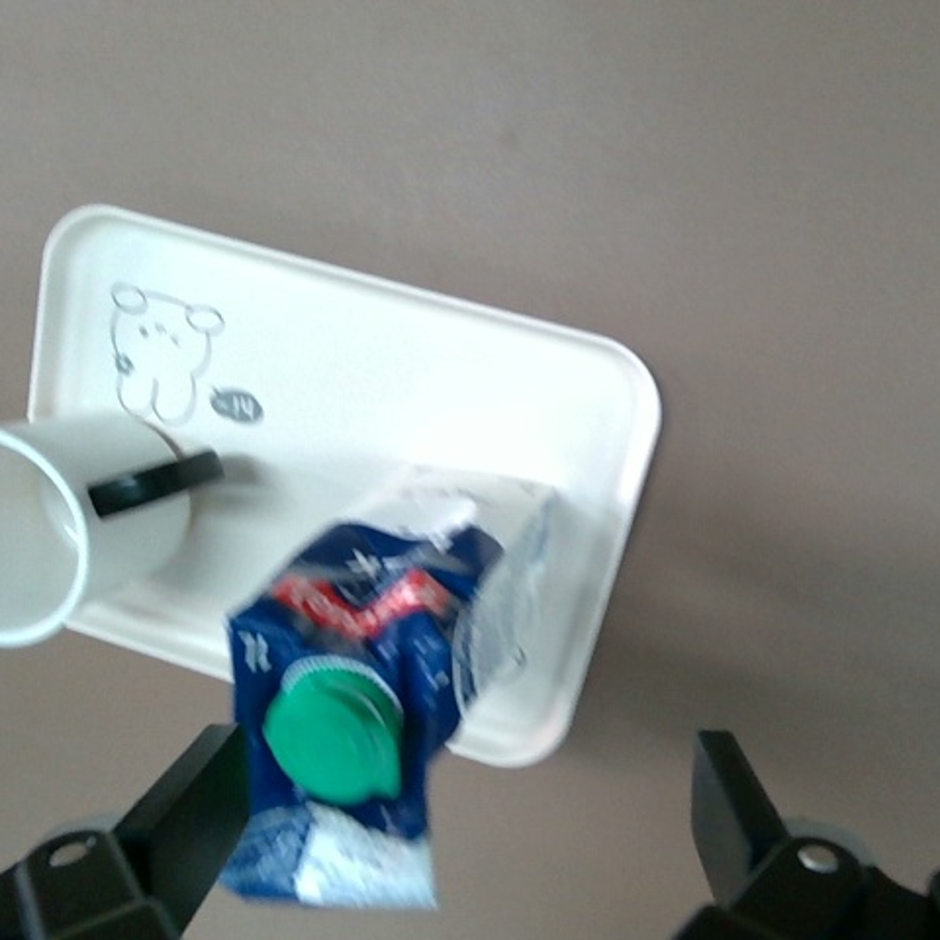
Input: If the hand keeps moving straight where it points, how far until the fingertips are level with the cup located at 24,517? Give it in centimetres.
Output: Around 21.7 cm.
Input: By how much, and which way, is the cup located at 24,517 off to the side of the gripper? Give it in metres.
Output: Left 0.239 m.
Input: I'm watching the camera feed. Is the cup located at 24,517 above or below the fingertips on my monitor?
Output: Above.
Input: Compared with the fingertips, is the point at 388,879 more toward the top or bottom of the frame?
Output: Bottom.
